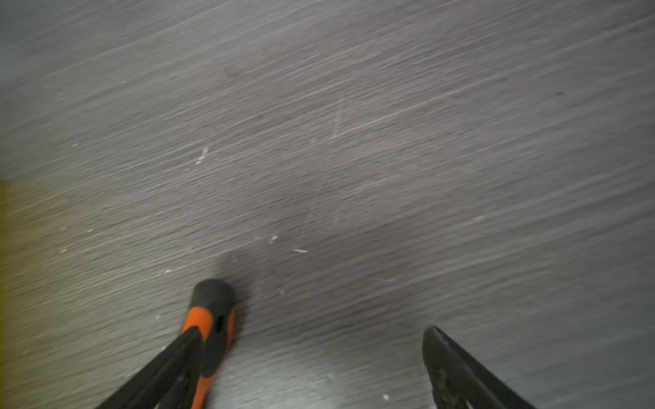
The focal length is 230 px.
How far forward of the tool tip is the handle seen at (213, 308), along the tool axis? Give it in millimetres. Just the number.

17

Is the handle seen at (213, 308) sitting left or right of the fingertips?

left

